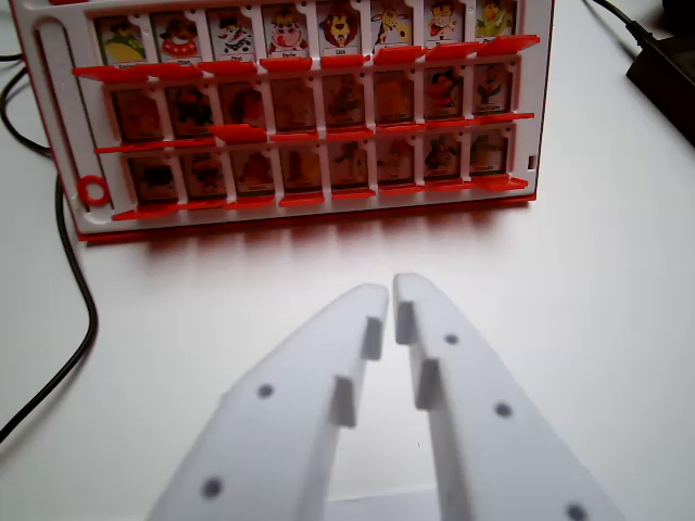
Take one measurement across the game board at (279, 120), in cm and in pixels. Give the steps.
True size ≈ 30.7 cm
Edge pixels: (41, 120), (543, 120)
Size in pixels = 543 − 41 = 502 px
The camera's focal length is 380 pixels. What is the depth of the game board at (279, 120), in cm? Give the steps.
Depth = focal length × true size ÷ size in pixels = 380 × 30.7 ÷ 502 = 23.2 cm
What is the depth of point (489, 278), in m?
0.244
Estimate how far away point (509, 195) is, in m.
0.260
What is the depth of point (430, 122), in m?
0.239
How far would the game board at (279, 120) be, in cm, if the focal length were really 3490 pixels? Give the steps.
Depth = focal length × true size ÷ size in pixels = 3490 × 30.7 ÷ 502 = 213.4 cm
